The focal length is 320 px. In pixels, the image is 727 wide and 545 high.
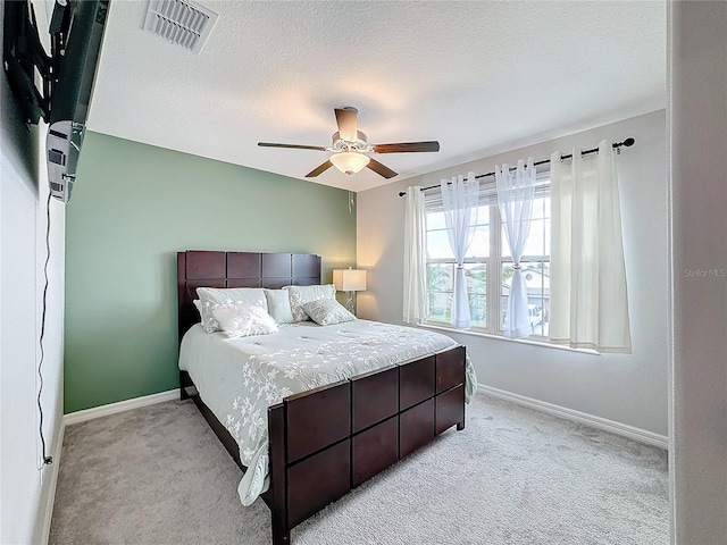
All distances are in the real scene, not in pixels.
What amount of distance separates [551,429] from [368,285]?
110 inches

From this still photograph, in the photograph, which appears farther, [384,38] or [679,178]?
[384,38]

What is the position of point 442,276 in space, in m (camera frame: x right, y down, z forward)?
(0.95, 0.05, 3.85)

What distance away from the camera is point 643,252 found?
2.46 metres

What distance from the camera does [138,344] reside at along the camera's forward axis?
120 inches

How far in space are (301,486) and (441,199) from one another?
314 centimetres

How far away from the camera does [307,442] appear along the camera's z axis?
163cm

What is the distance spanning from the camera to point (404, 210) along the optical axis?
416 cm

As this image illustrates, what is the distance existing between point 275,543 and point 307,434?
0.49 m

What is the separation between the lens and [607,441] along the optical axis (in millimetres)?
2447

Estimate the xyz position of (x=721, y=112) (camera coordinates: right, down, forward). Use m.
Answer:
(0.49, -0.22, 0.43)

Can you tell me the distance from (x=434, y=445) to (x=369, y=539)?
97cm

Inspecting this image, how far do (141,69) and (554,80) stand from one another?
102 inches

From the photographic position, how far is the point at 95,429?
102 inches

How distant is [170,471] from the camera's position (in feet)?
6.76

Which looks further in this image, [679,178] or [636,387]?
[636,387]

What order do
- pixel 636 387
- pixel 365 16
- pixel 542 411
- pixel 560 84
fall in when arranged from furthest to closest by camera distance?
pixel 542 411
pixel 636 387
pixel 560 84
pixel 365 16

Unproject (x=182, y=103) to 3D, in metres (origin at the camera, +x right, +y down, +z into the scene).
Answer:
(-1.33, -1.24, 2.34)

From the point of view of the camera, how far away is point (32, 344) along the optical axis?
1202 millimetres

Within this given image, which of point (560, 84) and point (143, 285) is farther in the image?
point (143, 285)

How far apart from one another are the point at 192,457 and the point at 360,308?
9.71ft

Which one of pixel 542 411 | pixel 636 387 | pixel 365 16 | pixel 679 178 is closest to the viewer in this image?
pixel 679 178

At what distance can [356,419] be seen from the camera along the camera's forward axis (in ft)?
6.06
